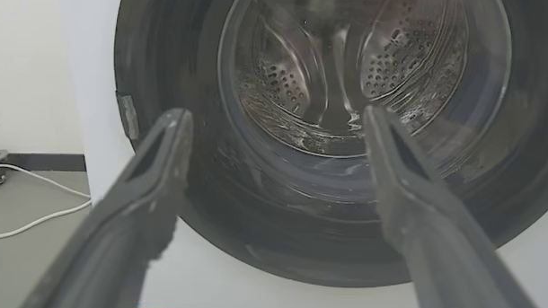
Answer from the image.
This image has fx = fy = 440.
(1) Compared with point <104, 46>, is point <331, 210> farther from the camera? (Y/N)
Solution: Y.
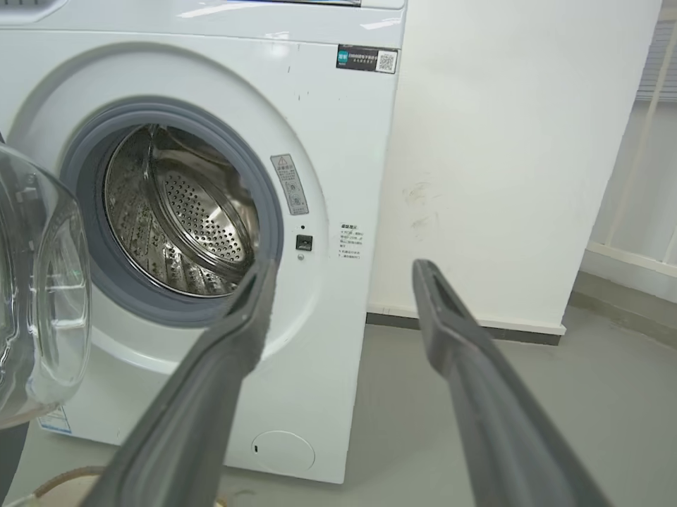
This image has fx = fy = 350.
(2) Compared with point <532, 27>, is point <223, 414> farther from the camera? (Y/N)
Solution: N.
